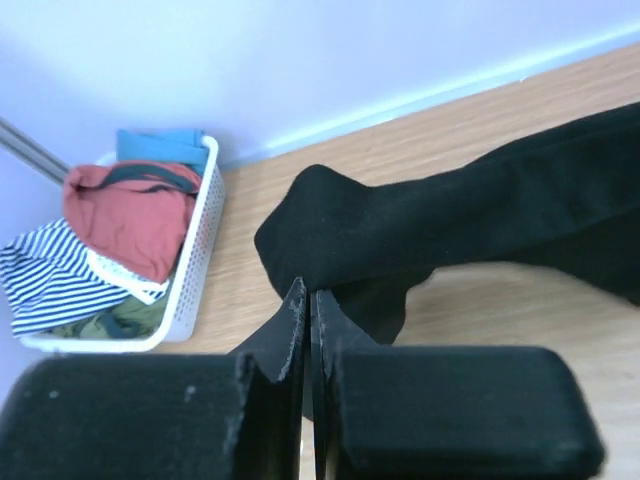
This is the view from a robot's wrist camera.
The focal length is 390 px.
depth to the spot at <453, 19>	0.551 m
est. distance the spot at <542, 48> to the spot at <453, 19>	0.167 m
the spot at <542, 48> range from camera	0.605 m
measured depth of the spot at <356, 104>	0.660 m
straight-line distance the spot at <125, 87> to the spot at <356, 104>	0.364 m
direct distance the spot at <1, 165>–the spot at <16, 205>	0.066 m
